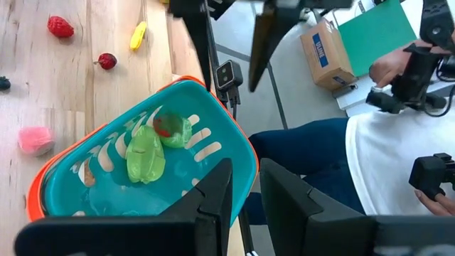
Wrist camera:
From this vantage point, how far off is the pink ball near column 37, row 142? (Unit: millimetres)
about 232 mm
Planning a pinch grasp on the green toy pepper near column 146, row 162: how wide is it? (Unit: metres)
about 0.045 m
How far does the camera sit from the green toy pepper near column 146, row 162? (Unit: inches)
about 11.1 in
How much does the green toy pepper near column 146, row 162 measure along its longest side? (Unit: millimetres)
about 69 mm
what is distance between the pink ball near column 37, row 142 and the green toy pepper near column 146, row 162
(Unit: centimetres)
about 10.9 cm
